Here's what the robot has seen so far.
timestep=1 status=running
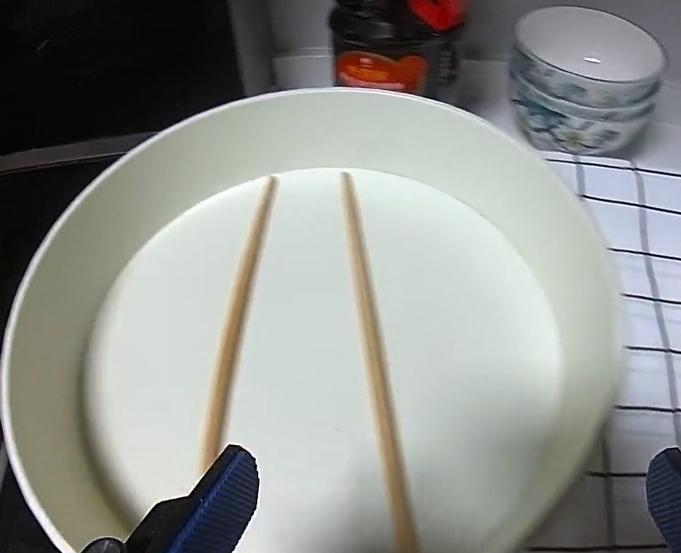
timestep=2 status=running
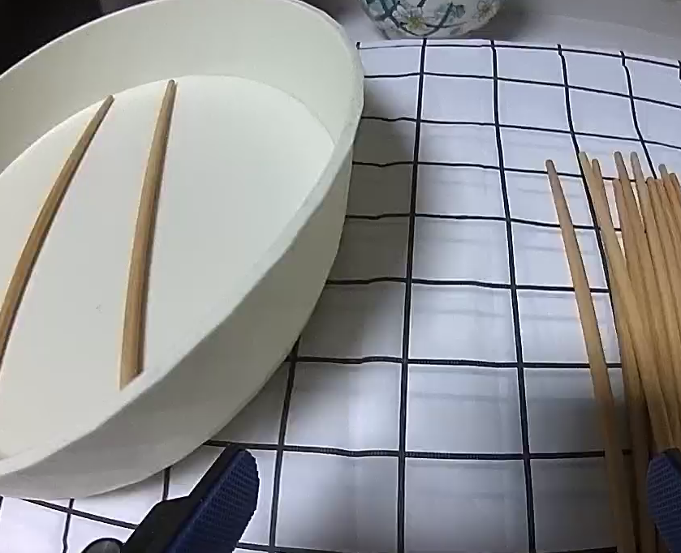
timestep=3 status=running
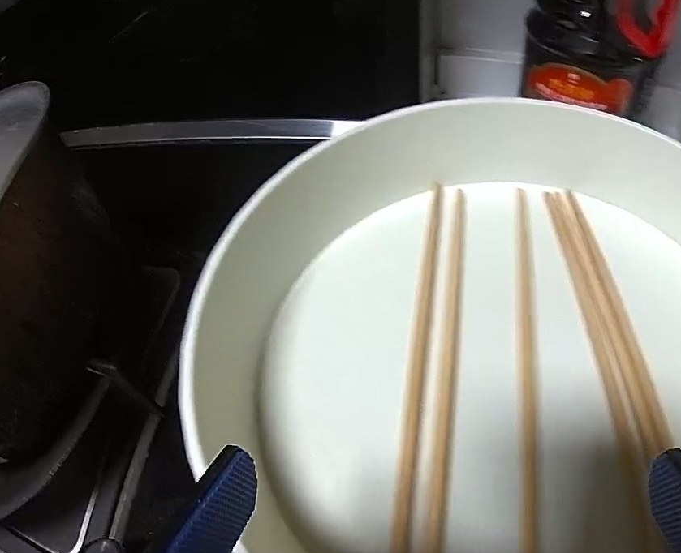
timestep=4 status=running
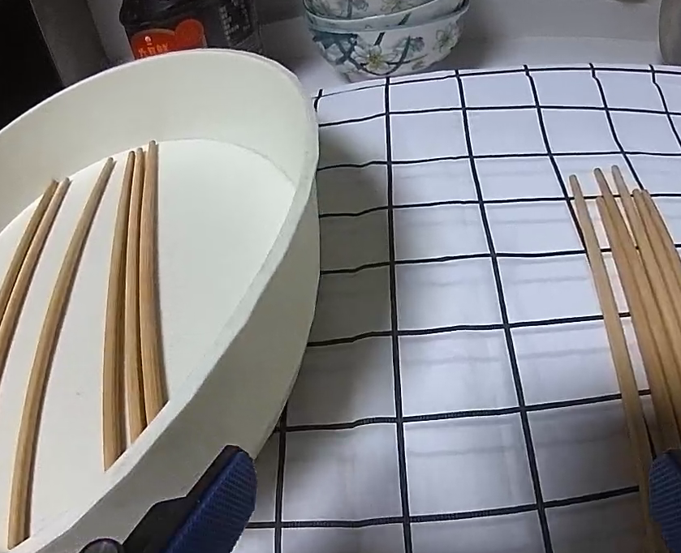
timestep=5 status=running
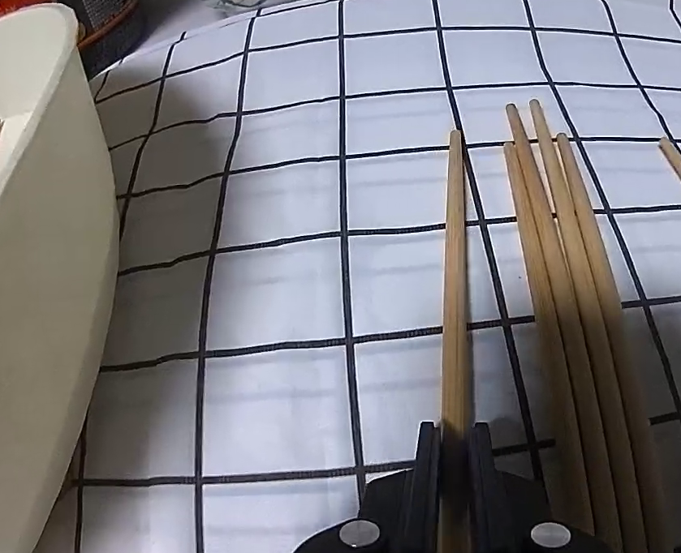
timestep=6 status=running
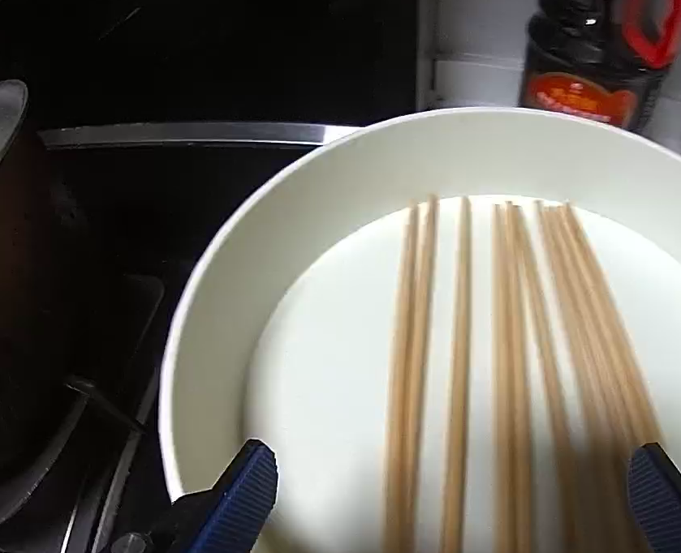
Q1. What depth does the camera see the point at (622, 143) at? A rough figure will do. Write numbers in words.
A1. Two hundred thirty-three millimetres

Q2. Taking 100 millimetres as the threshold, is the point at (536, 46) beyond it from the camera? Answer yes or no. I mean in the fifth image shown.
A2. Yes

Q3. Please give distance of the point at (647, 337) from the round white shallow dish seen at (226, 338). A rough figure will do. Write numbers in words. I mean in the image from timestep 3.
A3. Two hundred two millimetres

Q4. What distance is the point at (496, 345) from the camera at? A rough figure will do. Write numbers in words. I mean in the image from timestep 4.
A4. One hundred ninety-four millimetres

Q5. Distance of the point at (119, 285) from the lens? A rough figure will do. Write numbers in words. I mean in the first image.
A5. Two hundred eighty-eight millimetres

